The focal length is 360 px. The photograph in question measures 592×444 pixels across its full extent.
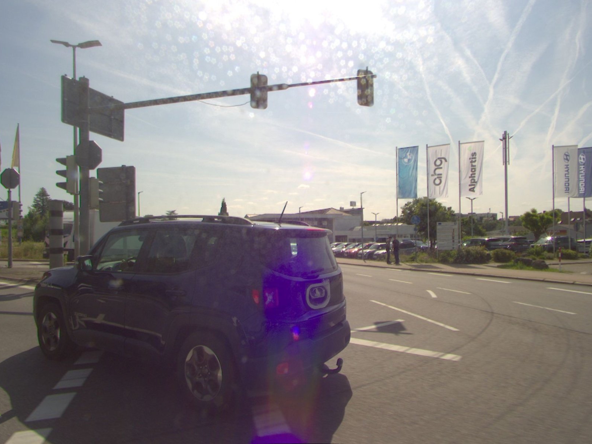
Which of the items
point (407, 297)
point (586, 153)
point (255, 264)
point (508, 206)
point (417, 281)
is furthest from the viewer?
point (508, 206)

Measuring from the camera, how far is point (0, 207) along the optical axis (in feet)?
113

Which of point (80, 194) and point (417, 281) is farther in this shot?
point (417, 281)

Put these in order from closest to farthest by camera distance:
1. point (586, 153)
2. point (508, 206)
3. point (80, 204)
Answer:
1. point (80, 204)
2. point (586, 153)
3. point (508, 206)

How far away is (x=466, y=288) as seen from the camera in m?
11.8

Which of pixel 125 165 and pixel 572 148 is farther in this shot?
pixel 572 148

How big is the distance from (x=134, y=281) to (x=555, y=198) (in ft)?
101

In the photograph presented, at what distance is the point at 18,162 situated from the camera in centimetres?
3482

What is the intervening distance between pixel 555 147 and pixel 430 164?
9.61m

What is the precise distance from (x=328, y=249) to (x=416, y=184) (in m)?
24.2

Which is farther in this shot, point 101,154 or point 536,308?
point 101,154

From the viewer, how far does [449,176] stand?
24.8 meters

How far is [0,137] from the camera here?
36625mm

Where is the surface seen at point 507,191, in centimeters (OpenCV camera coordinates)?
(2081, -283, 3561)

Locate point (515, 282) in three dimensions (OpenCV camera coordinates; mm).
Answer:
(8483, 2253, 13910)

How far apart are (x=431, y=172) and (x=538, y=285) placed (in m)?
13.8

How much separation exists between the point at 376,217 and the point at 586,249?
33143mm

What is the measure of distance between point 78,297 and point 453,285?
11.9m

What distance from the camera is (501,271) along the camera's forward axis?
18.1m

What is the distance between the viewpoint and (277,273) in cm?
283

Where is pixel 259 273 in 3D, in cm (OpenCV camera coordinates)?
(-29, 39, 288)

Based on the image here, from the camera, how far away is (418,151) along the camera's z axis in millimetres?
25786

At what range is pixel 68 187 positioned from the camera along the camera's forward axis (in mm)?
11290
